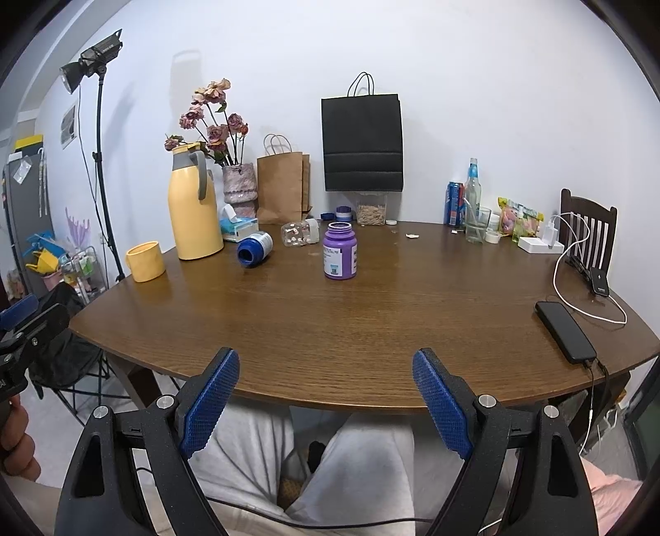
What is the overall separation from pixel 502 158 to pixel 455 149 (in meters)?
0.202

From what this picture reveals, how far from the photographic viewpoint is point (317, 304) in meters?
0.404

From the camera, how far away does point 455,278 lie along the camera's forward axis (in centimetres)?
46.8

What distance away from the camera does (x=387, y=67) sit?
0.644 metres

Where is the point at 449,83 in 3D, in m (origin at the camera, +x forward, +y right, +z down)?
(0.625, 0.437, -0.700)

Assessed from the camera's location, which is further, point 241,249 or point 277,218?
point 277,218

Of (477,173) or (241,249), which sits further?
(477,173)

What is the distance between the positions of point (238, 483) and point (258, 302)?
29.0cm

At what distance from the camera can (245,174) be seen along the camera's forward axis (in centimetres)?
83.2

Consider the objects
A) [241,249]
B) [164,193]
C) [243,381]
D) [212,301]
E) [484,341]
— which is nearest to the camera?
[243,381]

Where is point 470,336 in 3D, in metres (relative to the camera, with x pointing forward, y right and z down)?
(0.306, 0.200, 0.079)

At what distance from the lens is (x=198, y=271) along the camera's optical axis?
54.2 cm

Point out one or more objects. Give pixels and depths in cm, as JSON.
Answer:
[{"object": "vase", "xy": [239, 184], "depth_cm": 83.4}]

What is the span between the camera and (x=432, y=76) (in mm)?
626

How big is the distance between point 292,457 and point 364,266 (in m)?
0.411

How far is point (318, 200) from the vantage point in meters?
0.922

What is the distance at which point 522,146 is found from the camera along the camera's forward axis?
0.653 m

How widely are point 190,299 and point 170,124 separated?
3.229 ft
